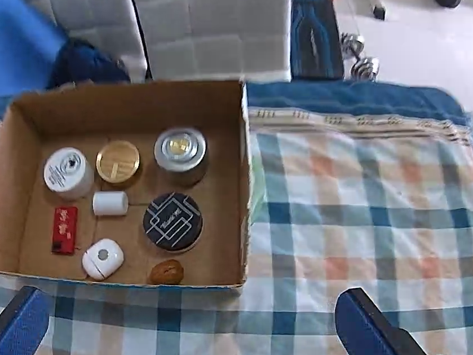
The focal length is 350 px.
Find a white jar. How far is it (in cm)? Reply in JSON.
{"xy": [67, 172], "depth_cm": 47.4}
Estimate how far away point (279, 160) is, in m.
0.492
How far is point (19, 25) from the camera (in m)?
0.807
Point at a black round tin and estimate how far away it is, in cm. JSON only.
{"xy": [172, 226], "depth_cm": 43.6}
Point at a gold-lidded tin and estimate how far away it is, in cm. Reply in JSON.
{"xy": [119, 161], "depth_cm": 48.7}
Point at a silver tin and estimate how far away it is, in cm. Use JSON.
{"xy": [181, 148], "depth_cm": 44.7}
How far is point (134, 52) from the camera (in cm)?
100.9
